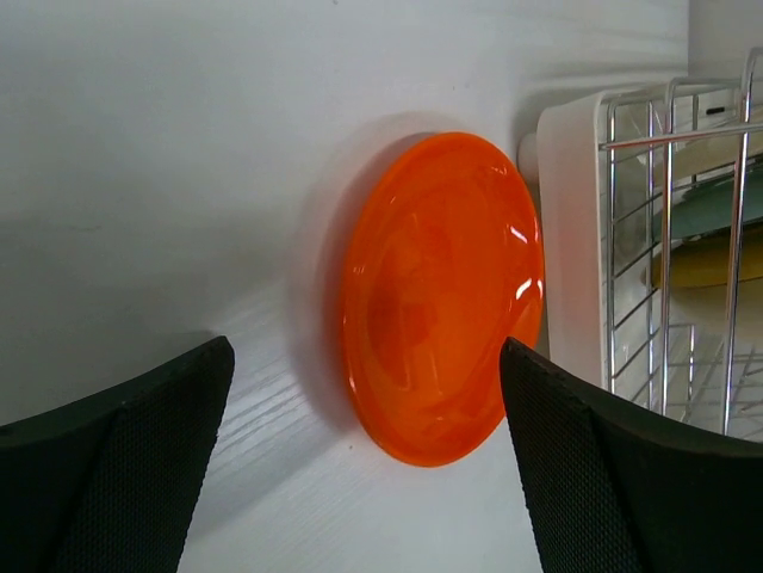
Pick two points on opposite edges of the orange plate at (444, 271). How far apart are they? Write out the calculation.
True size ≈ 14.5 cm
Opposite edges: (441, 135), (441, 463)
Apparent size = 463 − 135 = 328 px
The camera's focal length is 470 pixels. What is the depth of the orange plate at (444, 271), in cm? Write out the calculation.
Distance from the camera = focal length × true size / apparent size = 470 × 14.5 / 328 = 20.8 cm
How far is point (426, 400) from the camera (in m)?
0.217
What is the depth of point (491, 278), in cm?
24.4
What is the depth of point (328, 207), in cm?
17.4
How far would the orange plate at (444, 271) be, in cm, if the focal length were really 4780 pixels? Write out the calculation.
Distance from the camera = focal length × true size / apparent size = 4780 × 14.5 / 328 = 211.3 cm
